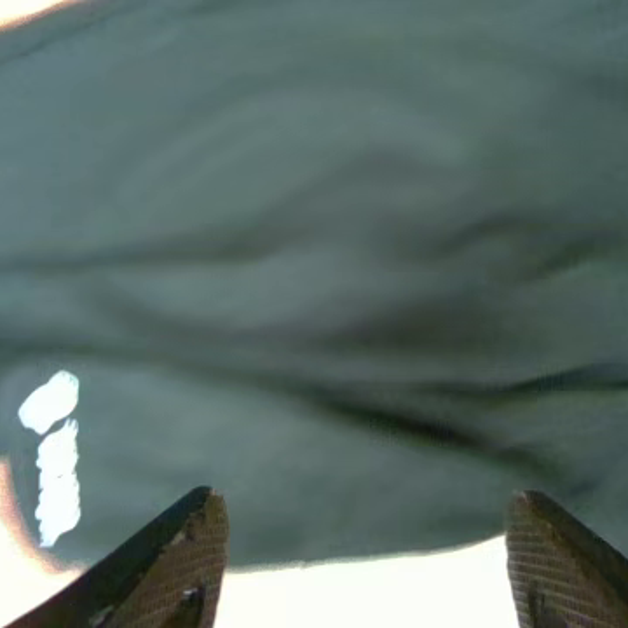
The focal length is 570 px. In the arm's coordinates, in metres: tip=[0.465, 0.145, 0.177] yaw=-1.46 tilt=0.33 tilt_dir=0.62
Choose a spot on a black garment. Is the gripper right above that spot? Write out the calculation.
Black garment: at (407, 290)
Where the gripper would land: (428, 330)
Offset right in the picture ≈ -0.010 m
Offset up in the picture ≈ 0.019 m
Picture right, in the arm's axes = (cos(yaw), sin(yaw)) = (cos(-1.46), sin(-1.46)) = (0.111, -0.994)
Picture up, in the arm's axes = (-sin(yaw), cos(yaw)) = (0.994, 0.111)
Move = offset right × picture right + offset up × picture up = -0.010 × (0.111, -0.994) + 0.019 × (0.994, 0.111) = (0.018, 0.012) m
Goal = tip + move = (0.465, 0.145) + (0.018, 0.012) = (0.483, 0.157) m
Distance to move = √(0.018² + 0.012²) = 0.022 m
Lined up (within 0.02 m)? 0.022 ≥ 0.02, so no
